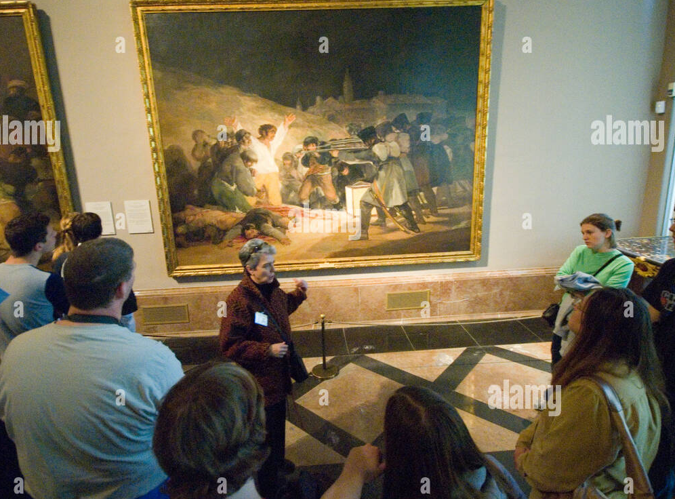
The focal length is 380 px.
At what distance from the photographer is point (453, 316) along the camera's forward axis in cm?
571

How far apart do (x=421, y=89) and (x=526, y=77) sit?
143 cm

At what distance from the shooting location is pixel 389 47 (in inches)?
187

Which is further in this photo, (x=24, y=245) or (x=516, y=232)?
(x=516, y=232)

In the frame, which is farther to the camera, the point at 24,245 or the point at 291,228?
the point at 291,228

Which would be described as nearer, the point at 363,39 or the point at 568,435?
the point at 568,435

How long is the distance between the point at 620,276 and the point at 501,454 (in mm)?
1804

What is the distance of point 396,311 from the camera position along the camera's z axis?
18.3ft

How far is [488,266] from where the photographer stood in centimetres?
567

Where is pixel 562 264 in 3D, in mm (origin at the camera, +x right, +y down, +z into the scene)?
(3349, 222, 5798)

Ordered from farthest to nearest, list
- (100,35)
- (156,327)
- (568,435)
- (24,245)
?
(156,327) > (100,35) > (24,245) > (568,435)

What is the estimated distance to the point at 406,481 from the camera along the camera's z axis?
3.81ft

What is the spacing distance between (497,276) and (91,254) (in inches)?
210

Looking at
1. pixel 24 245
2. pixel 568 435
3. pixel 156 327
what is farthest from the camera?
pixel 156 327

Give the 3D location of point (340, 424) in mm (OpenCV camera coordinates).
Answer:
(22, 1645, 3541)

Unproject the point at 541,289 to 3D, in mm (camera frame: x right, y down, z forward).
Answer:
(3010, 600, 5715)

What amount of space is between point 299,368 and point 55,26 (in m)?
4.94

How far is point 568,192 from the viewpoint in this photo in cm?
549

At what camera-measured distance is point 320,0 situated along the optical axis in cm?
454

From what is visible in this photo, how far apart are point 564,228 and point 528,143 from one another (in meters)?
1.35

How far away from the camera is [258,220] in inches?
200

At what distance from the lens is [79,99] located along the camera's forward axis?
182 inches

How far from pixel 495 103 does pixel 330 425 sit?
177 inches
